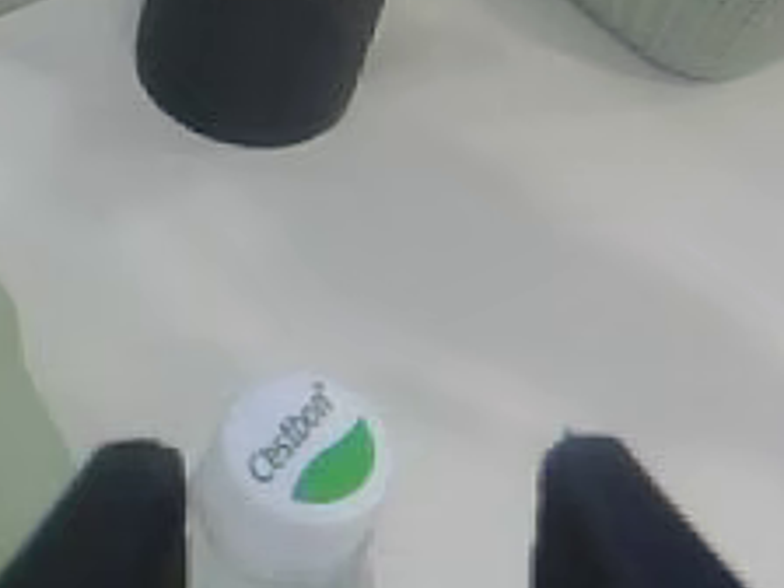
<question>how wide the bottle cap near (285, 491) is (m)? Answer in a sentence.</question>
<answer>I'd say 0.029 m.</answer>
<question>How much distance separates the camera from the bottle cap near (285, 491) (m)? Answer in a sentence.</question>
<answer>That's 0.287 m.</answer>
